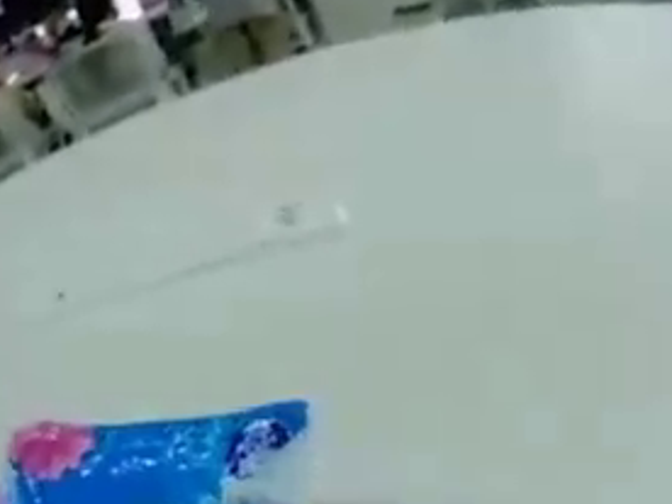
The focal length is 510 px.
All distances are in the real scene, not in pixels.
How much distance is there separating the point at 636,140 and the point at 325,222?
0.26 m

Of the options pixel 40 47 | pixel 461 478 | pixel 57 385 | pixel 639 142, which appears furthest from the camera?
pixel 40 47

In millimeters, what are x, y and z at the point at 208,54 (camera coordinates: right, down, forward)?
(-700, -1182, 2811)

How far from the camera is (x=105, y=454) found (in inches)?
5.79

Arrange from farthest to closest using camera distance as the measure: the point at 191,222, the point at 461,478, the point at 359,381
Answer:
the point at 191,222, the point at 359,381, the point at 461,478

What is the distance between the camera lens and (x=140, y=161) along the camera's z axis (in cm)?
62.3

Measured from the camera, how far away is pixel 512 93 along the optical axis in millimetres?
476

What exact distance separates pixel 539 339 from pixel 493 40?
0.57 m

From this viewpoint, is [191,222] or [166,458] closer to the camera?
[166,458]

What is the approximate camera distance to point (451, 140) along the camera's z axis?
1.368ft

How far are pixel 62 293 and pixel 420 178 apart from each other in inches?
11.99

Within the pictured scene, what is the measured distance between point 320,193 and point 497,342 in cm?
20.5

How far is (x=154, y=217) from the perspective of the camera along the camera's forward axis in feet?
1.49

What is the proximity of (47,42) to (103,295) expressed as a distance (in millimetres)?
3217

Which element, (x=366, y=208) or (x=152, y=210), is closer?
(x=366, y=208)

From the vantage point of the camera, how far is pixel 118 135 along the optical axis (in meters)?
0.81

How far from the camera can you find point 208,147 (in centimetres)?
57.3

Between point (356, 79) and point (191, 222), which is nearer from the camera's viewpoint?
point (191, 222)

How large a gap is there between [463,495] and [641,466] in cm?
7.2

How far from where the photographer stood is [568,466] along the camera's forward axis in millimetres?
169

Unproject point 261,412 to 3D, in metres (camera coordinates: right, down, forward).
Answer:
(-0.022, 0.048, 0.147)

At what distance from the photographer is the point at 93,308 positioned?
1.164 ft

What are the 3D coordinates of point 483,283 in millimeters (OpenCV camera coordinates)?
(78, 15, 265)
